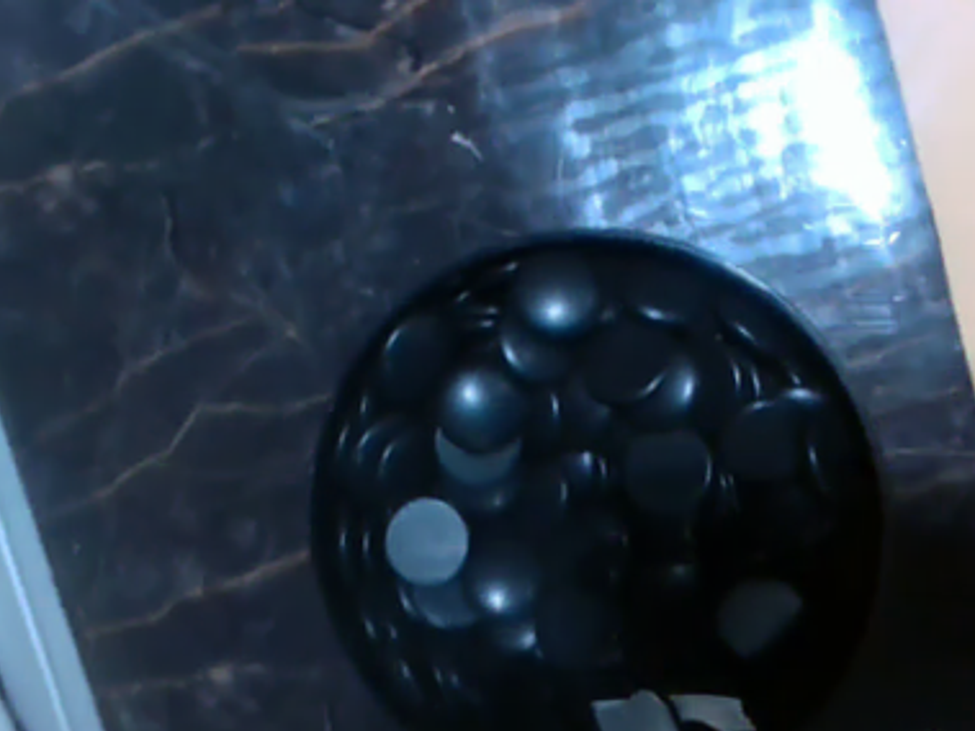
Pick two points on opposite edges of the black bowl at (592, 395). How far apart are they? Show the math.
Actual size ≈ 12.6 cm
Opposite edges: (312, 526), (874, 462)
Size in the image = √((874 - 312)² + (526 - 462)²) = 566 px
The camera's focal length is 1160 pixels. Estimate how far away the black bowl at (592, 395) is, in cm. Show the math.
Distance from the camera = focal length × actual size / size in the image = 1160 × 12.6 / 566 = 25.8 cm
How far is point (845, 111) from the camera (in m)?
0.287
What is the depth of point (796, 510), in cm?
25.7
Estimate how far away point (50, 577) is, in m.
0.347
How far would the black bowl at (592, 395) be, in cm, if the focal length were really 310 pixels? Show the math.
Distance from the camera = focal length × actual size / size in the image = 310 × 12.6 / 566 = 6.9 cm
